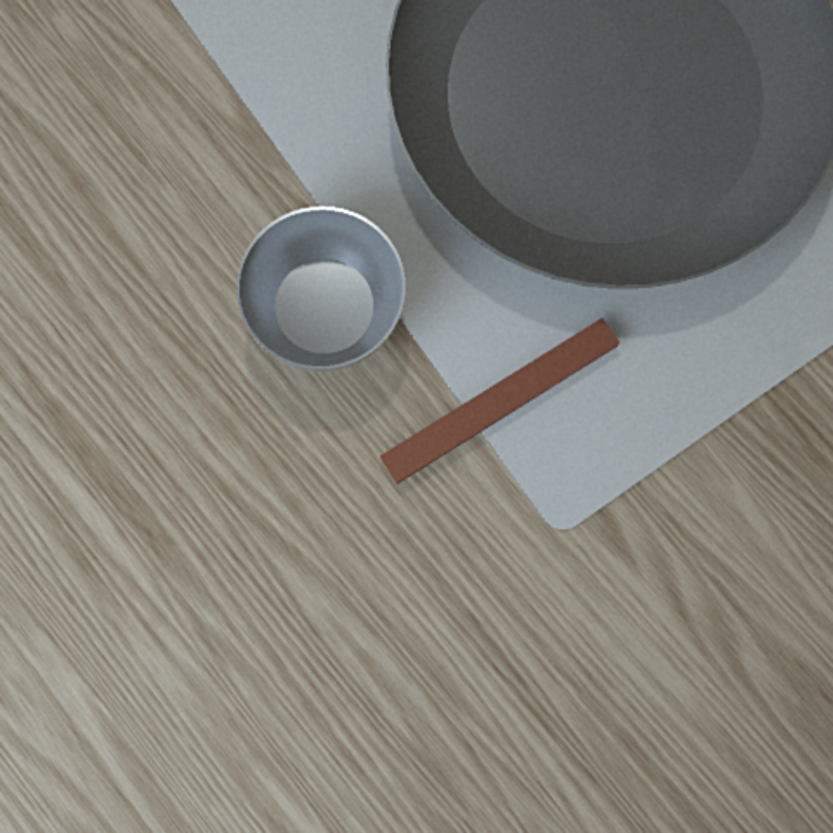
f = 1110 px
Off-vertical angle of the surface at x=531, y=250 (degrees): 55 degrees
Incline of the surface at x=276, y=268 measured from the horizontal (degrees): 51 degrees
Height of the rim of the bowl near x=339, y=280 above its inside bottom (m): 0.033 m
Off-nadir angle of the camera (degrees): 11 degrees
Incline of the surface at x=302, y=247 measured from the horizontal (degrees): 52 degrees
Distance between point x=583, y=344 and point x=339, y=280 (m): 0.134 m
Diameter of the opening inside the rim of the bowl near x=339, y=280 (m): 0.083 m
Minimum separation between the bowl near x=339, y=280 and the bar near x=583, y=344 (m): 0.047 m
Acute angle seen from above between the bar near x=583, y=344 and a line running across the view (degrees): 33 degrees
